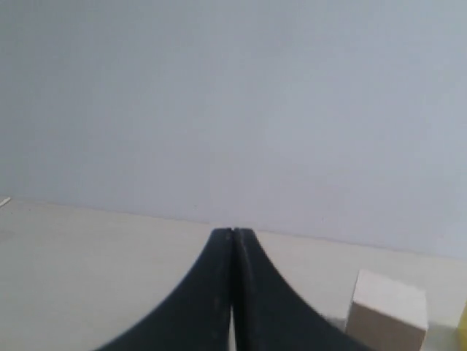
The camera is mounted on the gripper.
The gripper, to aim squarely at the smallest bare wood cube located at (388, 317), must move in the image down.
To bring the tool in line with the smallest bare wood cube located at (388, 317), nudge it right.
